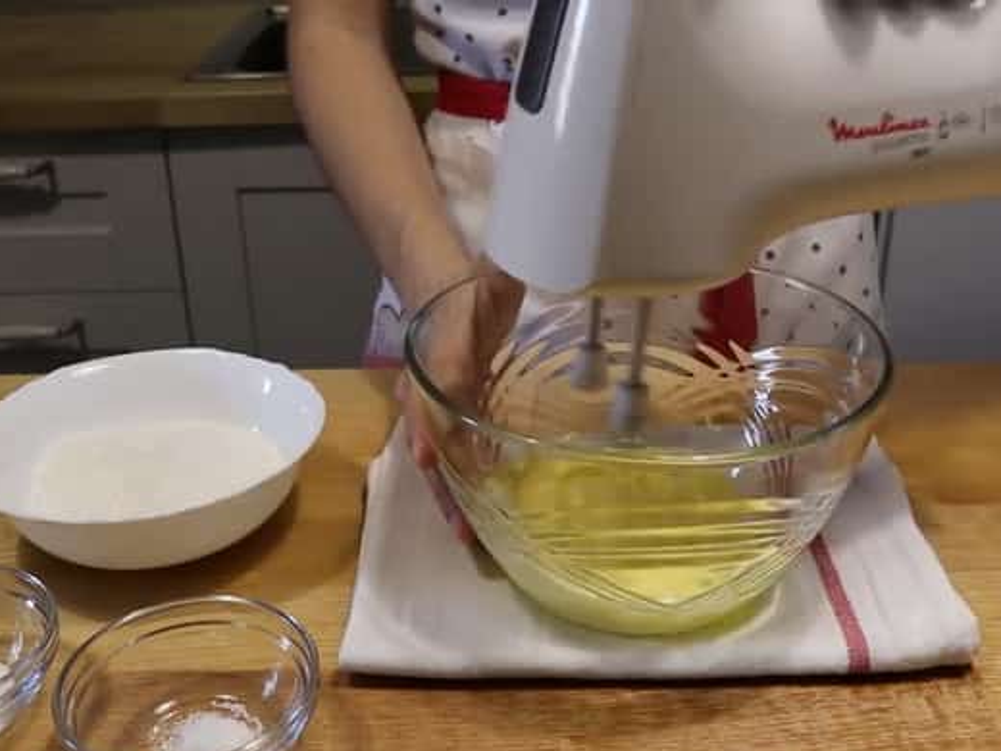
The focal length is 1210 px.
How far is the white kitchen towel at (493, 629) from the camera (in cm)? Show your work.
Opposite edges: (351, 594), (973, 610)
Real size ≈ 31.3 cm
Size in pixels = √((973 - 351)² + (610 - 594)²) = 622 px
Depth = focal length · real size / size in pixels = 1210 · 31.3 / 622 = 60.9 cm
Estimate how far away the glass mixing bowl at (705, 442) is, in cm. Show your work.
Opposite edges: (405, 372), (892, 372)
Real size ≈ 24.3 cm
Size in pixels = 892 - 405 = 487 px
Depth = focal length · real size / size in pixels = 1210 · 24.3 / 487 = 60.4 cm
